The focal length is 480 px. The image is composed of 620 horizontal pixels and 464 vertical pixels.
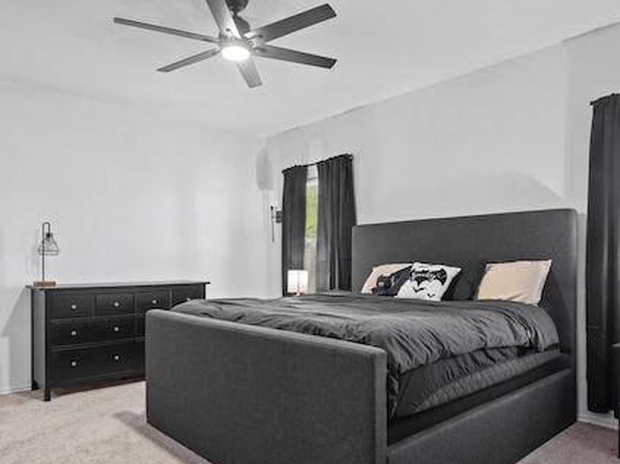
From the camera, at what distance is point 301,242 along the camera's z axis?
5508 mm

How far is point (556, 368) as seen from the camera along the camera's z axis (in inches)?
122

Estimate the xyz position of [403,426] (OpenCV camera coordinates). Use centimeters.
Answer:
(37, 77, 186)

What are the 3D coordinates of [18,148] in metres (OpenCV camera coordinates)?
(-2.57, -0.73, 4.23)

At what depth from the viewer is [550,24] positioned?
3288 mm

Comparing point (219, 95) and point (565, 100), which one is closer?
point (565, 100)

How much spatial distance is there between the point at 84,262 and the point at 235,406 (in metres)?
2.94

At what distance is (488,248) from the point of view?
12.2ft

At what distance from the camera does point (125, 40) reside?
3447 mm

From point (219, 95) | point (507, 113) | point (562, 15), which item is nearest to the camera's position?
point (562, 15)

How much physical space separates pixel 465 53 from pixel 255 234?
3.27 m

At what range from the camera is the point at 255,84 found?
3310mm

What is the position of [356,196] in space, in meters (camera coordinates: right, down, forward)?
(0.49, -0.36, 5.01)

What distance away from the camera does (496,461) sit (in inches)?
91.0

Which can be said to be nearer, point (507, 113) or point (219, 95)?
point (507, 113)

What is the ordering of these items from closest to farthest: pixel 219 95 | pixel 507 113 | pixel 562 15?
pixel 562 15 → pixel 507 113 → pixel 219 95

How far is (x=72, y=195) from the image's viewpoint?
452 centimetres

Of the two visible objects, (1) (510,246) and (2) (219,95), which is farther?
(2) (219,95)

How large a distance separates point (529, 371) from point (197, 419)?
1918mm

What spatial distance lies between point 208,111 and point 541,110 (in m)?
3.17

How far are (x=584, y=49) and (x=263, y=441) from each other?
3.35 meters

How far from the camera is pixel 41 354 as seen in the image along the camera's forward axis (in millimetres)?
3882

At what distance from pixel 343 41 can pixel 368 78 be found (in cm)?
75
